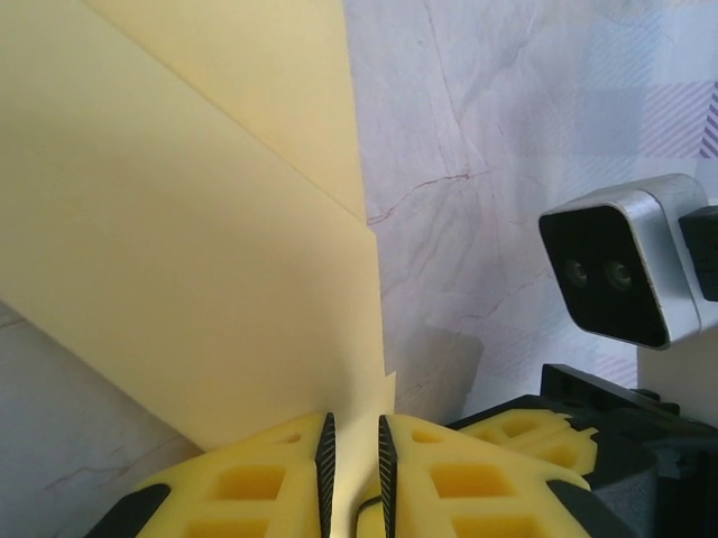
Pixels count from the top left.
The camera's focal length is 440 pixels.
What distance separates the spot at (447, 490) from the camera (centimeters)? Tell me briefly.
From the lens, the spot at (447, 490) is about 7.1 centimeters away.
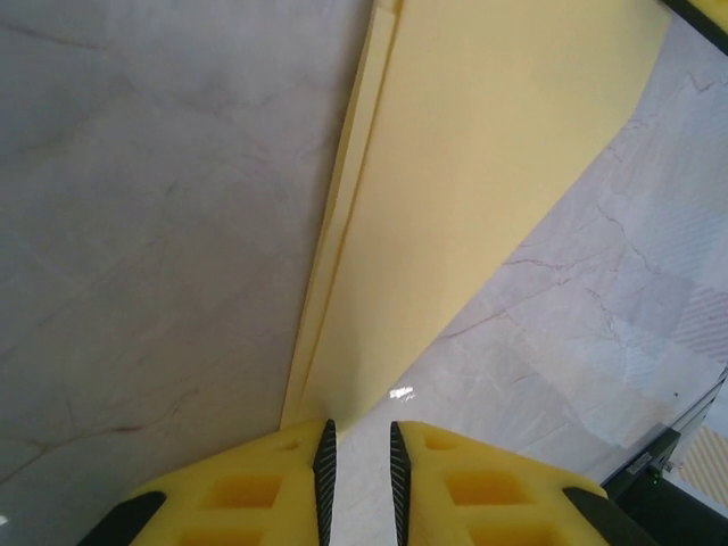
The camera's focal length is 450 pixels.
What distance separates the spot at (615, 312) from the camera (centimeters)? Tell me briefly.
From the lens, the spot at (615, 312) is about 18.5 centimeters away.
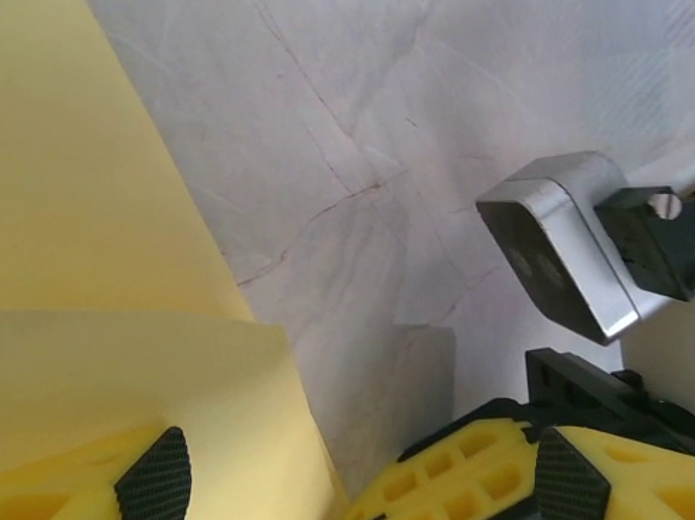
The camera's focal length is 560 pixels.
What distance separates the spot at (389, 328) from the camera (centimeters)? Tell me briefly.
From the lens, the spot at (389, 328) is about 15.8 centimeters away.
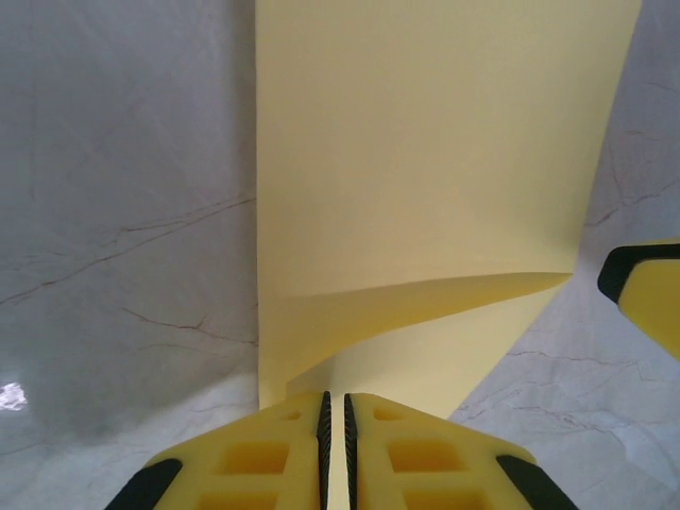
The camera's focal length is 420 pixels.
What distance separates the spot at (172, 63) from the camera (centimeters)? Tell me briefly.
From the lens, the spot at (172, 63) is about 7.9 centimeters away.
